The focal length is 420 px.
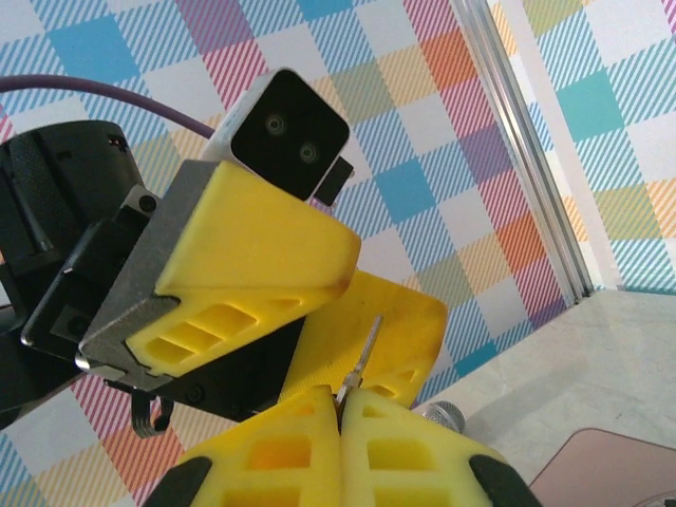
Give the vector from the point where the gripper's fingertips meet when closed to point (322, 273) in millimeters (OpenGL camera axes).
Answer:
(-4, 32, 12)

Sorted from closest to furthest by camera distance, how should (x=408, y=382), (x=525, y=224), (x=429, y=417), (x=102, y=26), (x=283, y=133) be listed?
(x=408, y=382) → (x=283, y=133) → (x=429, y=417) → (x=102, y=26) → (x=525, y=224)

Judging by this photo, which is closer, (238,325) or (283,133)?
(238,325)

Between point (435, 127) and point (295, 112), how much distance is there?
59.3 cm

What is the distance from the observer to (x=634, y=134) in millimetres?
581

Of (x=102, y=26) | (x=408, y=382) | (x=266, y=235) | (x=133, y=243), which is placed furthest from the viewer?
(x=102, y=26)

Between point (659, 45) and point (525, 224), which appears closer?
point (659, 45)

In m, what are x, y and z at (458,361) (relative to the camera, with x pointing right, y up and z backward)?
(0.218, -0.185, -0.716)

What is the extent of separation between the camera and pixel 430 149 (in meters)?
0.703

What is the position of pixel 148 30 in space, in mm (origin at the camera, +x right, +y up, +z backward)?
(-262, 319, -582)

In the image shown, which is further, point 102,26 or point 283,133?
point 102,26

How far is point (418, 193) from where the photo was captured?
69.7 centimetres

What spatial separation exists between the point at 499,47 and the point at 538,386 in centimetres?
56.2

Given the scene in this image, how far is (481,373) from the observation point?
2.033 feet

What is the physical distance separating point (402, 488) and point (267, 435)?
25 mm

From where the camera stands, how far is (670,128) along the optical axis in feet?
1.767

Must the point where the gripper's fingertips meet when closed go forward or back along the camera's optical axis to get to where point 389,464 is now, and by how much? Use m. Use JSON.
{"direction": "back", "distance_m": 0.021}

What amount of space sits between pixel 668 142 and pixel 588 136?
11.3 centimetres

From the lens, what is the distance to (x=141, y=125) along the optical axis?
579 mm

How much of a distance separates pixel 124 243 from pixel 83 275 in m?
0.015

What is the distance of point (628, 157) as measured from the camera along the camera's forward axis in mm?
603

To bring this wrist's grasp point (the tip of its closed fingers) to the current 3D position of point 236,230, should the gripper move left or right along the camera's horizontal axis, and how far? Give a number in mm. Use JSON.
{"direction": "left", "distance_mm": 21}

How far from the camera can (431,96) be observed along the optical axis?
0.705 m

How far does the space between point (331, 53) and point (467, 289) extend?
17.86 inches

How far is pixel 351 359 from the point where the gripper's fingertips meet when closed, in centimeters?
2.8

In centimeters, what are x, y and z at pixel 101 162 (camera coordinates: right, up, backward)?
(-10.8, 4.3, -19.2)

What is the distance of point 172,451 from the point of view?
582 millimetres
